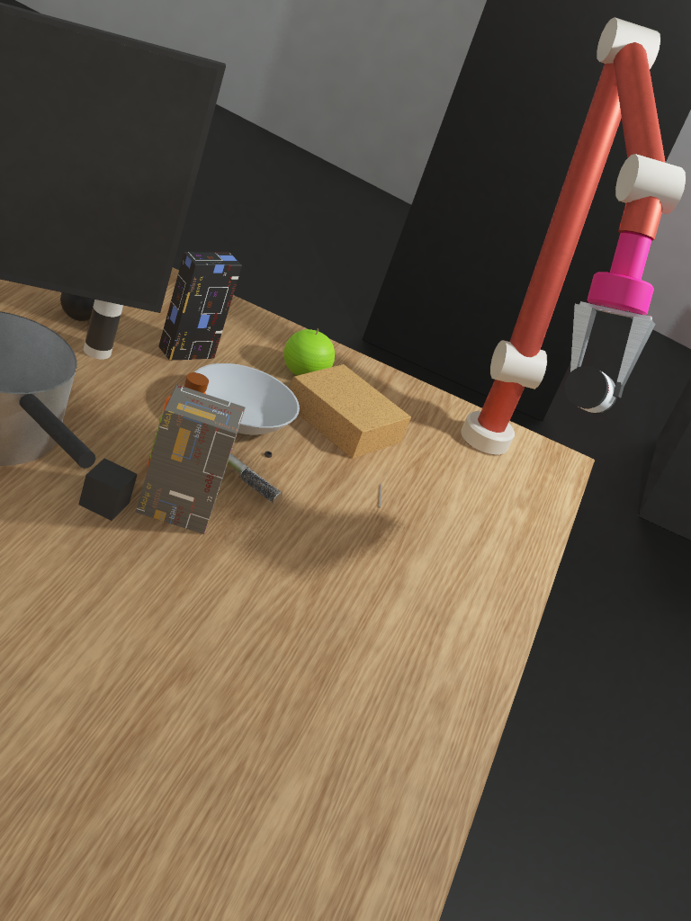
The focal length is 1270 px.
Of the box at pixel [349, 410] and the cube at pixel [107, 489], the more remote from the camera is the box.
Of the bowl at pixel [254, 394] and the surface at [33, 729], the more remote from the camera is the bowl at pixel [254, 394].
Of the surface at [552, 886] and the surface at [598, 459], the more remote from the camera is the surface at [598, 459].
